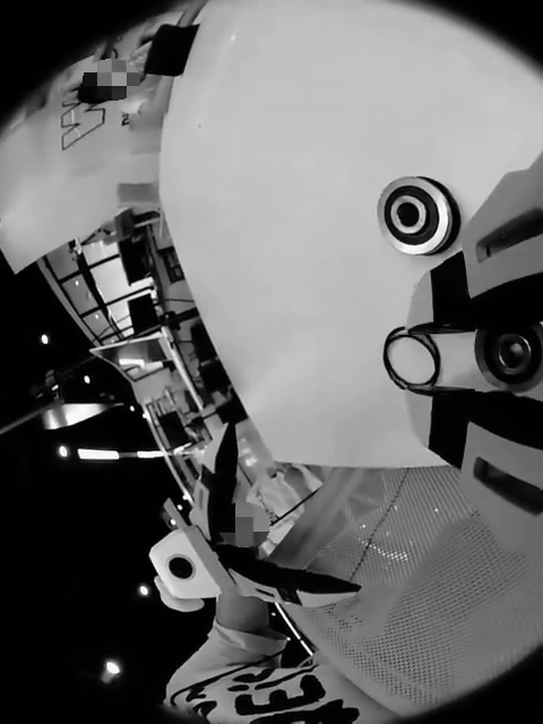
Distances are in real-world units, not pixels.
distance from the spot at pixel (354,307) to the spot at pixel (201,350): 232.1 centimetres
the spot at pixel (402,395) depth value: 16.2 centimetres
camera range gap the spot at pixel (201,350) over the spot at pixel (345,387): 208.4 centimetres
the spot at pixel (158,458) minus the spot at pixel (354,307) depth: 378.4 centimetres
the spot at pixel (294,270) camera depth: 21.8 centimetres
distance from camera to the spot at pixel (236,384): 58.5 centimetres
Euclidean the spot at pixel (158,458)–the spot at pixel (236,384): 457.3 centimetres
